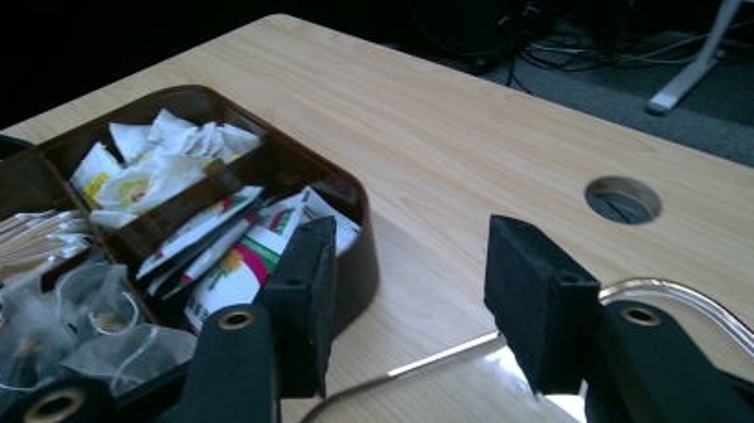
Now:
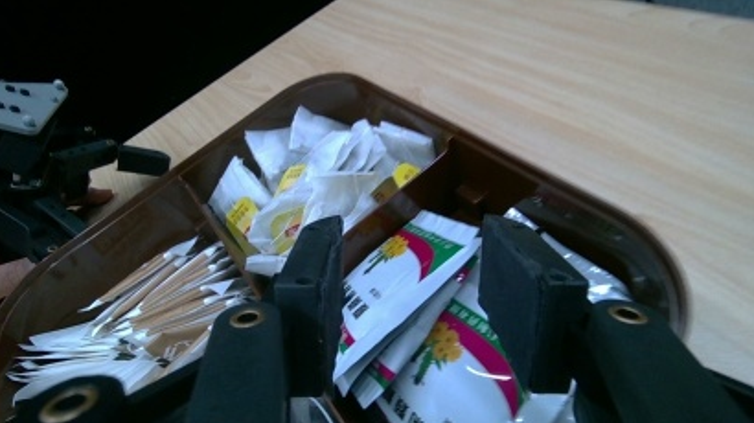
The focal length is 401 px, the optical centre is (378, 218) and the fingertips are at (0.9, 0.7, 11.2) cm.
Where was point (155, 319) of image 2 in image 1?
[0, 258]
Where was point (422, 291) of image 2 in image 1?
[217, 224]
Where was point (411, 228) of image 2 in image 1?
[231, 196]
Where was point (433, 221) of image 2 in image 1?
[246, 190]
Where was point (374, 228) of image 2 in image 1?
[205, 197]
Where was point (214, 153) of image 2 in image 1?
[78, 139]
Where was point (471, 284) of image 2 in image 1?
[259, 225]
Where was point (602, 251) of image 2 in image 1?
[352, 208]
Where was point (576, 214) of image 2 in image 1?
[346, 189]
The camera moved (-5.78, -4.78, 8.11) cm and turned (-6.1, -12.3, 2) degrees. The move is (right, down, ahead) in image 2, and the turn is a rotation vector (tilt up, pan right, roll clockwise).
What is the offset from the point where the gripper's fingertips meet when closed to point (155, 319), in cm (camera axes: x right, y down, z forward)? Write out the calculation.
Match in image 1: (0, 258)
Lens distortion: small
Without the rotation = (0, 258) rotated by (6.1, 12.3, -2) degrees = (139, 222)
Parallax in y = 222 - 319 = -97 px
Pixels from centre = 222 - 218 = 4 px
Depth = (focal length · move down - pixels from centre · move ahead) / parallax = (401 · (-4.78) - 4 · 8.11) / (-97) = (-1916.78 - 32.44) / (-97) = -1949.22 / (-97) = 20.1 cm
Right of the camera = (x - centre x) · depth / focal length = (155 - 378) · 20.1 / 401 = -11.2 cm
Down from the camera = (y - centre y) · depth / focal length = (319 - 218) · 20.1 / 401 = 5.1 cm
Offset = (right, down, depth) - fingertips = (-11.2, 5.1, 20.1) - (0.9, 0.7, 11.2) = (-12.1, 4.4, 8.9) cm
Would the fingertips close on that exact spot? no
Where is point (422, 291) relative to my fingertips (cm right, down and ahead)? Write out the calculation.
Match in image 1: (217, 224)
Lens distortion: small
Without the rotation = (217, 224) rotated by (6.1, 12.3, -2) degrees = (310, 186)
Parallax in x = 310 - 422 = -112 px
Pixels from centre = 310 - 378 = -68 px
Depth = (focal length · move right - pixels from centre · move ahead) / parallax = (401 · (-5.78) - (-68) · 8.11) / (-112) = (-2317.78 - (-551.48)) / (-112) = -1766.3 / (-112) = 15.8 cm
Right of the camera = (x - centre x) · depth / focal length = (422 - 378) · 15.8 / 401 = 1.7 cm
Down from the camera = (y - centre y) · depth / focal length = (291 - 218) · 15.8 / 401 = 2.9 cm
Offset = (right, down, depth) - fingertips = (1.7, 2.9, 15.8) - (0.9, 0.7, 11.2) = (0.8, 2.2, 4.6) cm
Would the fingertips close on that exact spot? no
